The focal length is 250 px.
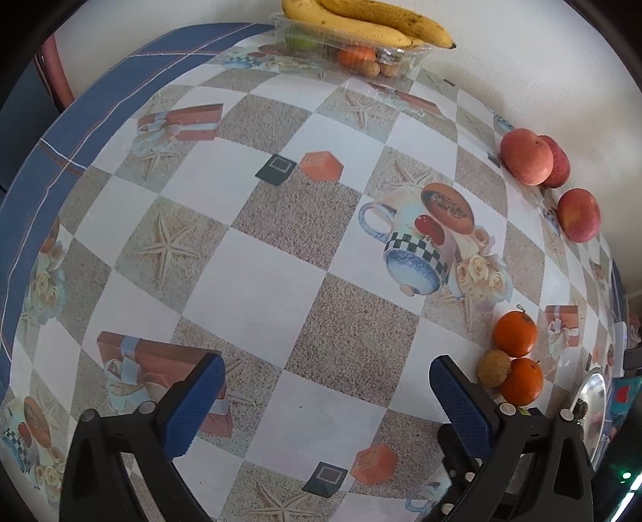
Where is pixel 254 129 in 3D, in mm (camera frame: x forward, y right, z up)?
(164, -57, 122)

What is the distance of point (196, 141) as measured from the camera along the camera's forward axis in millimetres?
155

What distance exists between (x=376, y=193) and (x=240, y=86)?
0.178 meters

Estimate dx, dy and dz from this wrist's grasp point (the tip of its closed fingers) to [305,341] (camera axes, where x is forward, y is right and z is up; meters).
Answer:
(0.006, -0.011, 0.002)

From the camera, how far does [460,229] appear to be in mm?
174

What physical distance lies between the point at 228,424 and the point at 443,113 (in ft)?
1.215

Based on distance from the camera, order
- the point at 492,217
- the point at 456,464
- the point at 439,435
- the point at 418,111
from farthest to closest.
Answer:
the point at 418,111
the point at 492,217
the point at 439,435
the point at 456,464

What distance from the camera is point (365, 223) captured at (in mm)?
160

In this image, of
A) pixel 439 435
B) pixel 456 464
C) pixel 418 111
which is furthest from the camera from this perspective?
pixel 418 111

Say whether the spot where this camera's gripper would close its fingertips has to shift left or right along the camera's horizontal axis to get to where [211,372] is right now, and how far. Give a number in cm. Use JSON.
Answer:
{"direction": "left", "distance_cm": 4.9}

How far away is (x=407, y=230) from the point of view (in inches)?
6.45

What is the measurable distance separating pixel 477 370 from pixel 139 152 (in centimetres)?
32.6

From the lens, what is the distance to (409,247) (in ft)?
0.530

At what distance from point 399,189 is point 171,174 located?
0.174 metres

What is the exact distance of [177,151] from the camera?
0.494ft

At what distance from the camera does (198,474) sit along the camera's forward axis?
0.335ft

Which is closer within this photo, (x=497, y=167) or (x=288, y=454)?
(x=288, y=454)

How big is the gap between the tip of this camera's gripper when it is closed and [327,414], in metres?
0.041

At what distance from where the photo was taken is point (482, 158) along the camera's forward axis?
20.5cm

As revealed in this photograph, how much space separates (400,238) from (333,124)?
0.114 meters

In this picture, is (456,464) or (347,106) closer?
(456,464)

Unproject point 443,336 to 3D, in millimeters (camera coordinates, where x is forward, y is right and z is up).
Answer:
(152, 81, -37)

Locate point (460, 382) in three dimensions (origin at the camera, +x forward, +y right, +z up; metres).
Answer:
(0.082, 0.054, -0.040)

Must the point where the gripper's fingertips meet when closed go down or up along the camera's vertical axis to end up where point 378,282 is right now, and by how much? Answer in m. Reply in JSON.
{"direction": "up", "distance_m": 0.035}

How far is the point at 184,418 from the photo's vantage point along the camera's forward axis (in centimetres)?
6.7

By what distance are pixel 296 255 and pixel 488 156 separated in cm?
25.4
